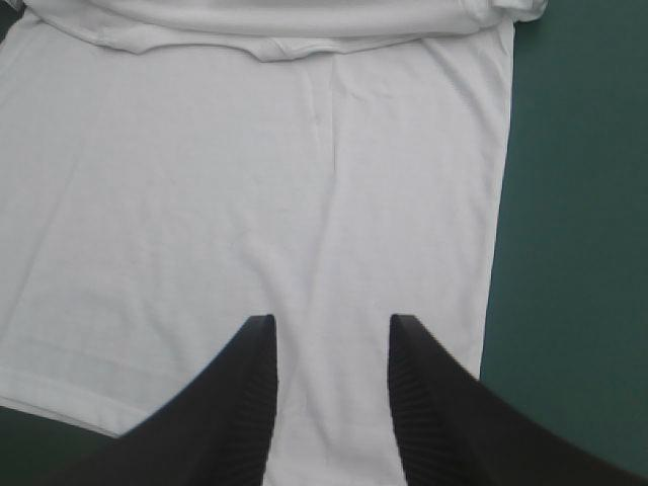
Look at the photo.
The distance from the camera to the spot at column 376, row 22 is 0.47 meters.
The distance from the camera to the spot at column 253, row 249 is 0.40 meters.
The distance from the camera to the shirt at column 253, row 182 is 0.43 meters.
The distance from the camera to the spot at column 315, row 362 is 0.36 meters.
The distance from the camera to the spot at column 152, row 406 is 0.37 meters.
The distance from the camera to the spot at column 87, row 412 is 0.37 meters.
